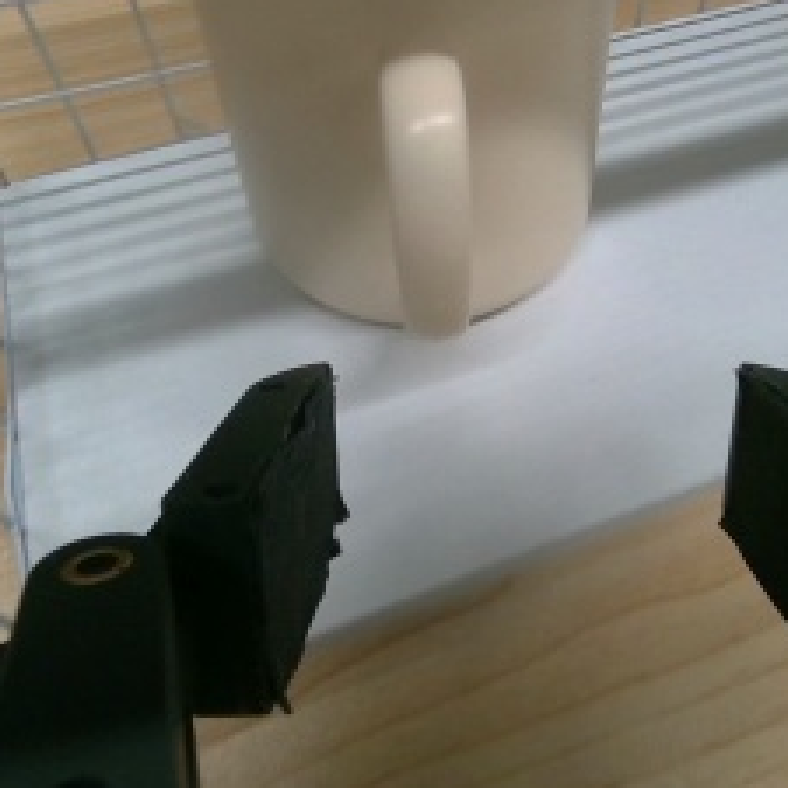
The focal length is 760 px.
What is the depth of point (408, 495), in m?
0.16
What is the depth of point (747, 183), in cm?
20.9
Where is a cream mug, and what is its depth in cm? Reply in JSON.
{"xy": [411, 68], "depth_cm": 10.7}
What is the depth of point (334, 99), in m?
0.13
